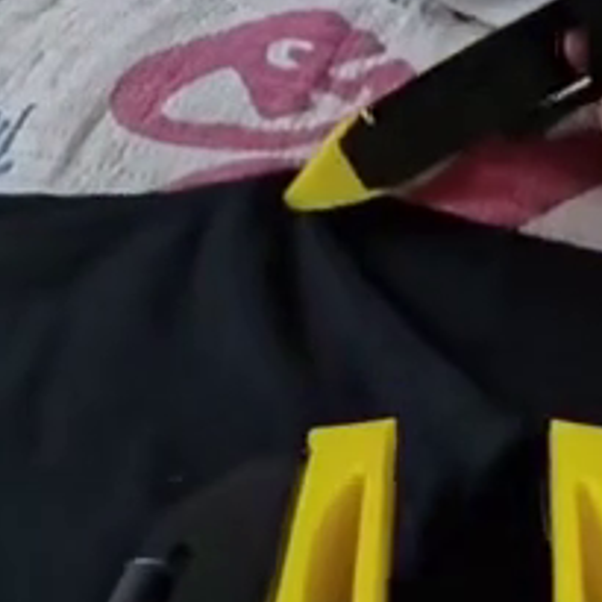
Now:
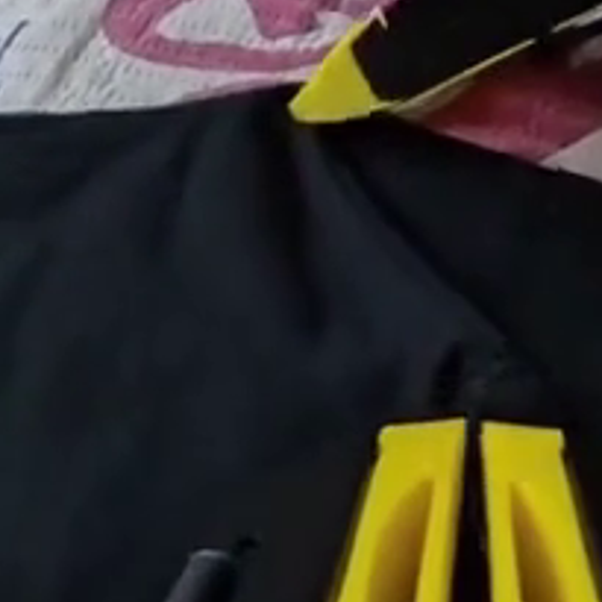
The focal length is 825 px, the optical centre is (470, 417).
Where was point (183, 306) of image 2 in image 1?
[194, 374]
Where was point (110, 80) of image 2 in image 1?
[119, 159]
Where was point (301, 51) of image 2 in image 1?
[297, 131]
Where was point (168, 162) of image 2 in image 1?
[178, 242]
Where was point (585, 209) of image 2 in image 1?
[564, 273]
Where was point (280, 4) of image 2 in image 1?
[275, 86]
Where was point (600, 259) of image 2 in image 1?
[579, 322]
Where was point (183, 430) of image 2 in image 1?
[197, 487]
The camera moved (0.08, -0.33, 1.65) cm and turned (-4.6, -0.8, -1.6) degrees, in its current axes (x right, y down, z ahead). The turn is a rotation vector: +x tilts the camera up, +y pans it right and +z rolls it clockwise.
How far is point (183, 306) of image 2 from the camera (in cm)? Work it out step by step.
In image 1: (194, 374)
Lens distortion: too large to triangulate
Depth: about 20.5 cm
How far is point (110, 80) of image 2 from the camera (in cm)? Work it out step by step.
In image 1: (119, 159)
Lens distortion: too large to triangulate
Depth: about 26.7 cm
